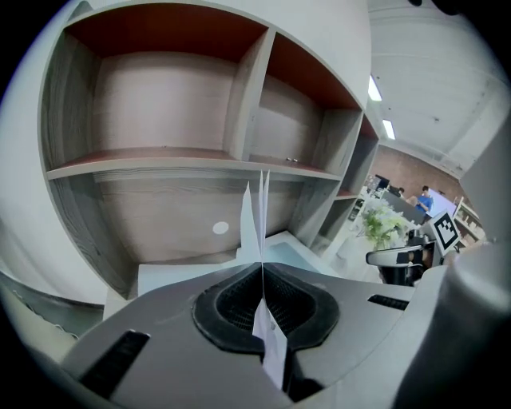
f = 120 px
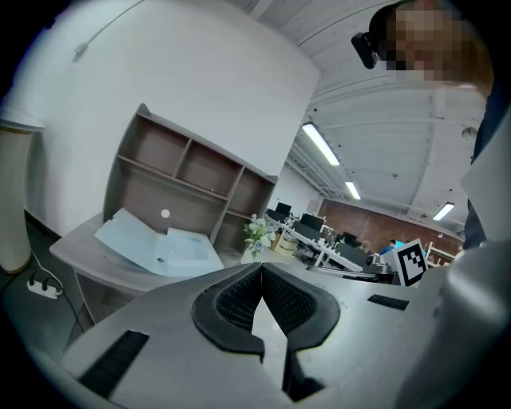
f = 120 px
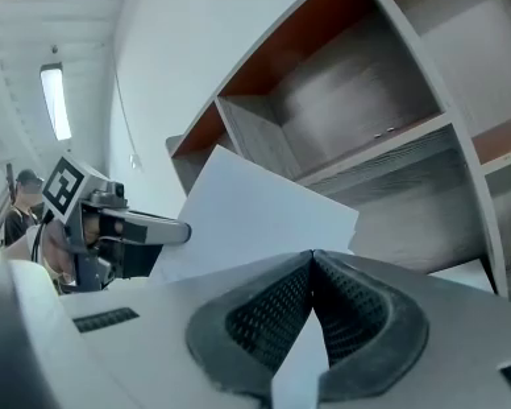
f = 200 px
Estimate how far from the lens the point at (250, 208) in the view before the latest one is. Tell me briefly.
Somewhere near 91.5 centimetres.
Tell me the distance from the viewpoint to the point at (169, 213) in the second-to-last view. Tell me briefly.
I'd estimate 62.8 centimetres.
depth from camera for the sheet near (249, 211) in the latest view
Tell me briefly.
Roughly 23.6 centimetres from the viewpoint.
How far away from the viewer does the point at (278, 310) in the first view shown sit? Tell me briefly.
The camera is 7.5 centimetres from the point at (278, 310) in the first view shown.
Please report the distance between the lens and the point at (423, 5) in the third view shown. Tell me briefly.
13.0 centimetres, roughly.
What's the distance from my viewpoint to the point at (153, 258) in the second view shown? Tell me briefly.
Roughly 39.4 centimetres from the viewpoint.
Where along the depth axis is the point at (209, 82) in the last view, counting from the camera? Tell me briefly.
That's 55.8 centimetres.
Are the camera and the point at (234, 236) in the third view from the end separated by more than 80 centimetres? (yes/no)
no
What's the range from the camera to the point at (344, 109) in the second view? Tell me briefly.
Its depth is about 135.8 centimetres.
